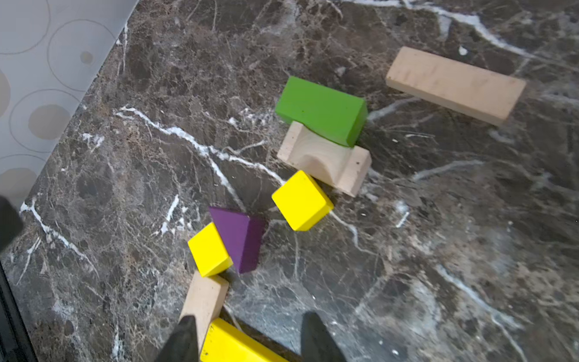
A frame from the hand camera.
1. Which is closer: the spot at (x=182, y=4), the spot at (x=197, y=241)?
spot at (x=197, y=241)
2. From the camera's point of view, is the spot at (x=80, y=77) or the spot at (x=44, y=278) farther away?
spot at (x=80, y=77)
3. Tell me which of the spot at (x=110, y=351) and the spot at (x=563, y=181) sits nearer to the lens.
spot at (x=563, y=181)
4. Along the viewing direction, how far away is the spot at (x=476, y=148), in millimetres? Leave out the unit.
209
